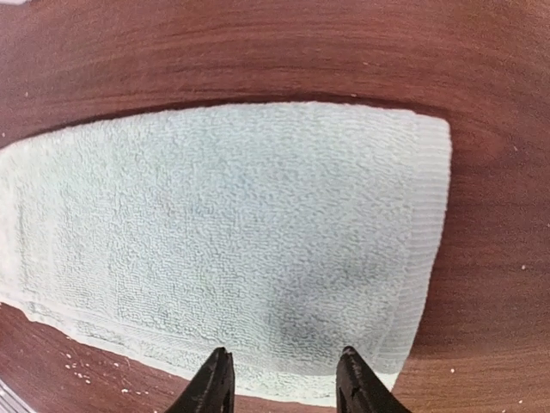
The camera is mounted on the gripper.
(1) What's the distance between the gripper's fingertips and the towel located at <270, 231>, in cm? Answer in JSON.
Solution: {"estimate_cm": 5.2}
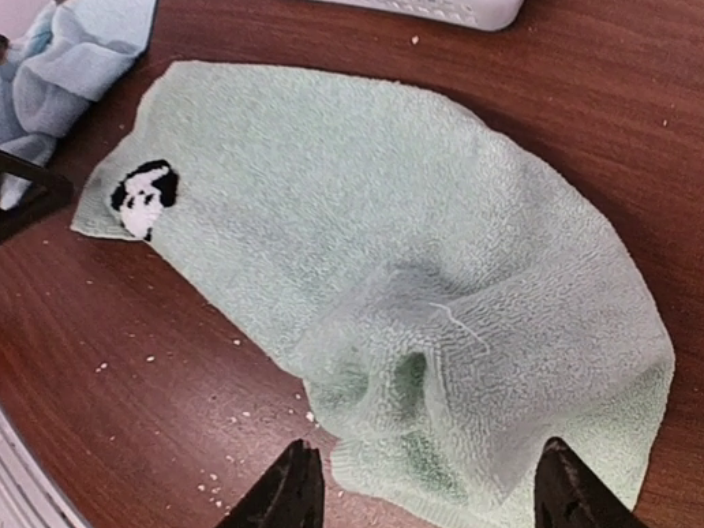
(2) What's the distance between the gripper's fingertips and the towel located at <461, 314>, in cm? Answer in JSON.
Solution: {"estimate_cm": 6.1}
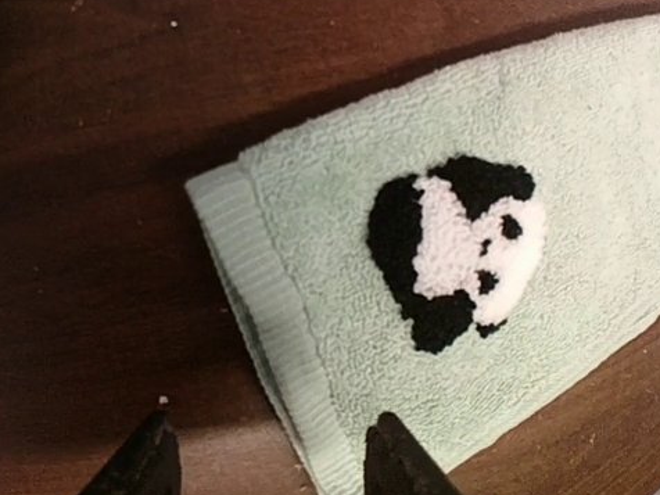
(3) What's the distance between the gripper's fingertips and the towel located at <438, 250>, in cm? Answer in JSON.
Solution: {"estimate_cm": 7.0}
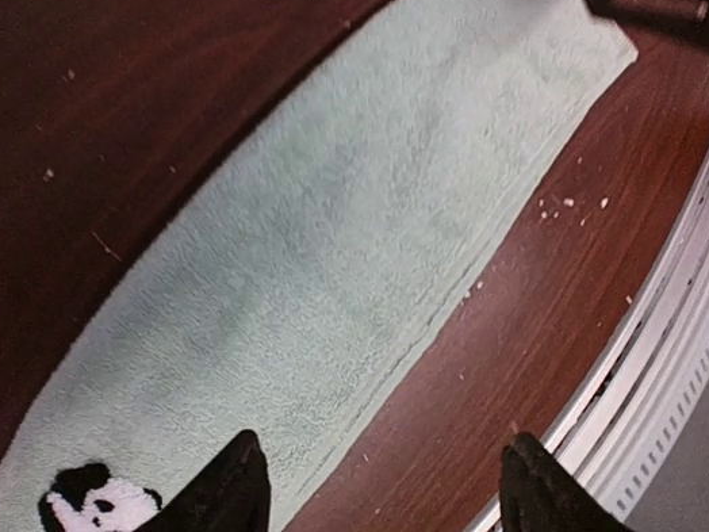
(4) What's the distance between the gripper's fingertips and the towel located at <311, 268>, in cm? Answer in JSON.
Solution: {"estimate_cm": 11.5}
